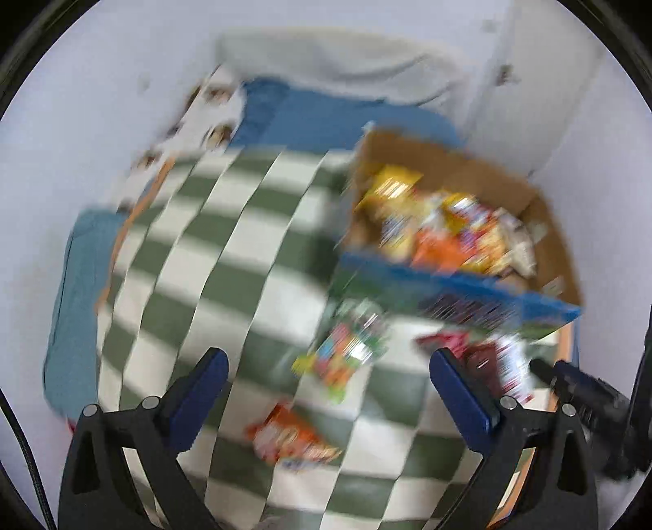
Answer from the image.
The segment joining the surface at [372, 78] and the surface at [137, 281] has a length of 58.8 inches.
The segment joining the surface at [501, 393] and the surface at [214, 91] has a length of 58.0 inches.
The segment joining the surface at [498, 148] and the surface at [318, 486] has a length of 85.3 inches.
